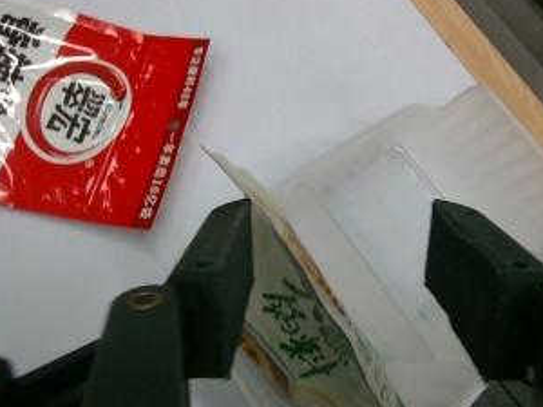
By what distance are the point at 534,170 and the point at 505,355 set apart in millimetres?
238

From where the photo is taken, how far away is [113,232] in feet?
0.850

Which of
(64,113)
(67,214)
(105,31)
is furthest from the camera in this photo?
(105,31)

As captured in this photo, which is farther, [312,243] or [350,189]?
[350,189]

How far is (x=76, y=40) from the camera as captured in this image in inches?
11.66

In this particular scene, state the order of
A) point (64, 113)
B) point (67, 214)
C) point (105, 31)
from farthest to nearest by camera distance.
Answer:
point (105, 31)
point (64, 113)
point (67, 214)

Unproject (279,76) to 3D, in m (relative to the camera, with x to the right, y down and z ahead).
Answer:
(0.007, -0.106, 0.330)

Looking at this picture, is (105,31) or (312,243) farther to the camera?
(105,31)

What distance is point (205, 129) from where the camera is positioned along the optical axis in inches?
11.76

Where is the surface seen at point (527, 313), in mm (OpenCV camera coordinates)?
(46, 20, 67)

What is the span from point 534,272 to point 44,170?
10.82 inches

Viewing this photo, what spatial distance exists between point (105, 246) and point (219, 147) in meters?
0.103

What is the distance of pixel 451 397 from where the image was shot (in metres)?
0.253

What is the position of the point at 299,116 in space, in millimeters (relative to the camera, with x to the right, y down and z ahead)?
(23, -71, 320)

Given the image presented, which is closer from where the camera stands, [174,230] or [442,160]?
[174,230]

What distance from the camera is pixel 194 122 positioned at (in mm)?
299

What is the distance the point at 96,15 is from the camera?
0.313 metres

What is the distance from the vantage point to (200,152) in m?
0.291

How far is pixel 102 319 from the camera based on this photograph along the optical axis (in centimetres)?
24.0

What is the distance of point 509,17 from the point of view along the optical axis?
4.591 feet

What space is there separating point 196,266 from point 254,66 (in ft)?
0.929

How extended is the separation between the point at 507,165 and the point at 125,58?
0.291 meters

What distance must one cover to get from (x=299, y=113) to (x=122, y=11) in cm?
16.0
